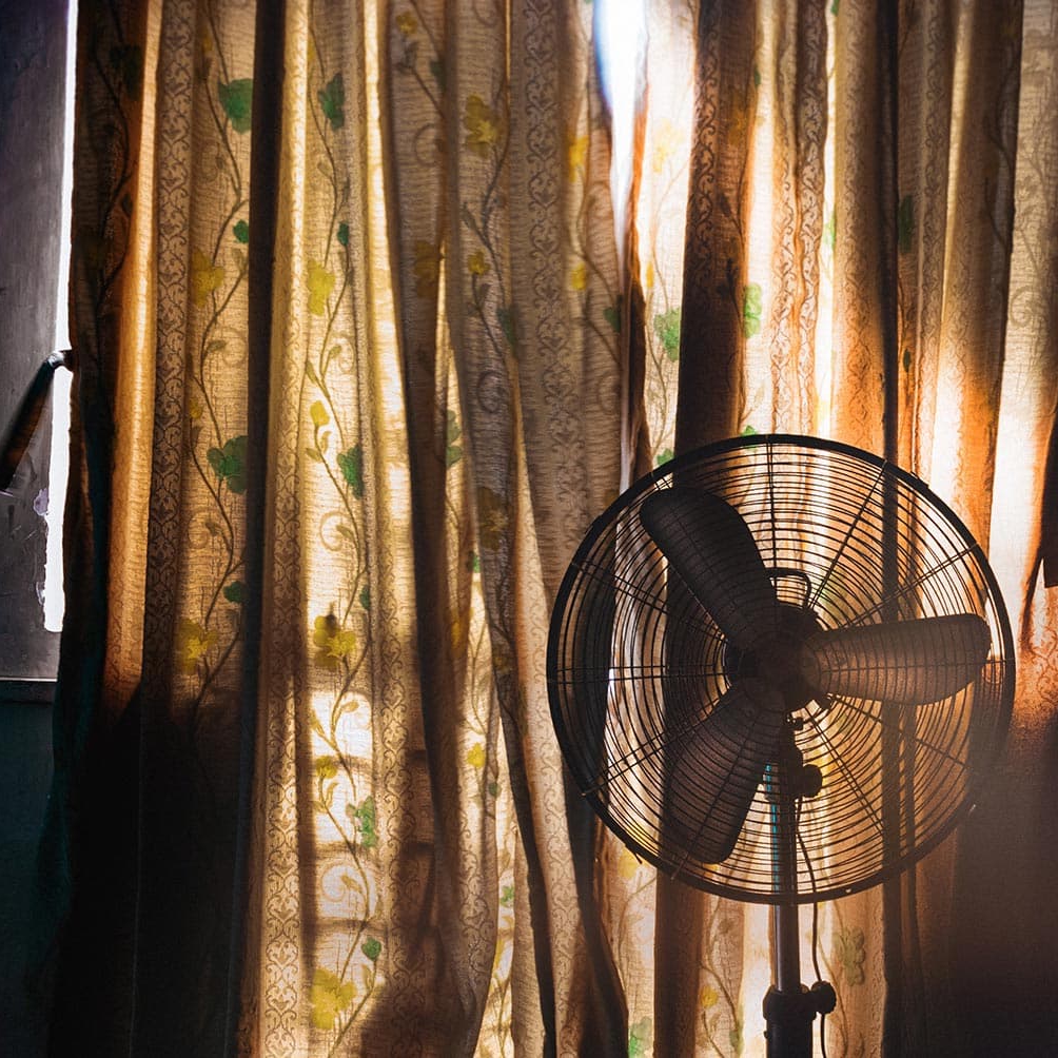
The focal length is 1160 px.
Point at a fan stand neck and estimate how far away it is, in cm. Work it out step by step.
Pixel: (785, 928)
Edges: (788, 748), (795, 1055)
Span in the image = sqrt((795 - 788)**2 + (1055 - 748)**2) = 307 px
True span ~ 29.7 cm
Distance from the camera = focal length * true span / span in the image = 1160 * 29.7 / 307 = 112.2 cm
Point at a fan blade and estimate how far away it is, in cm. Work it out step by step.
Pixel: (897, 659)
Edges: (801, 668), (991, 646)
Span in the image = sqrt((991 - 801)**2 + (668 - 646)**2) = 191 px
True span ~ 17.8 cm
Distance from the camera = focal length * true span / span in the image = 1160 * 17.8 / 191 = 108.1 cm
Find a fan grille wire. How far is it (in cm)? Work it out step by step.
Pixel: (682, 666)
Edges: (555, 631), (1011, 701)
Span in the image = sqrt((1011 - 555)**2 + (701 - 631)**2) = 461 px
True span ~ 46.1 cm
Distance from the camera = focal length * true span / span in the image = 1160 * 46.1 / 461 = 116.0 cm
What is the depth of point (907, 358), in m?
1.501
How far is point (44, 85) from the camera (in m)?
1.580
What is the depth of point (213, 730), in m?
1.439
